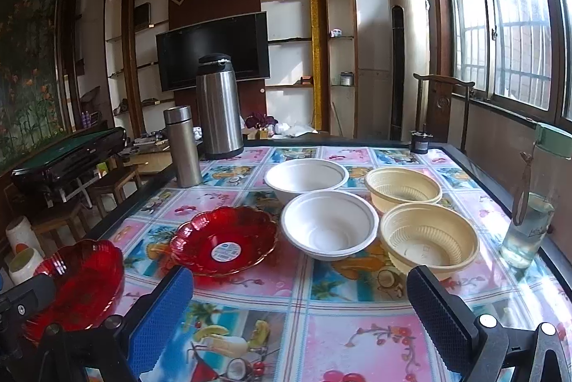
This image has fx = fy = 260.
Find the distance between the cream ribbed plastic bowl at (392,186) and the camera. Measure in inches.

19.5

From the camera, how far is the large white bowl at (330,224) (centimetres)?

39.1

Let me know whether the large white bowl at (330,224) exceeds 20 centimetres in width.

No

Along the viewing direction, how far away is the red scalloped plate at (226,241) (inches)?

15.1

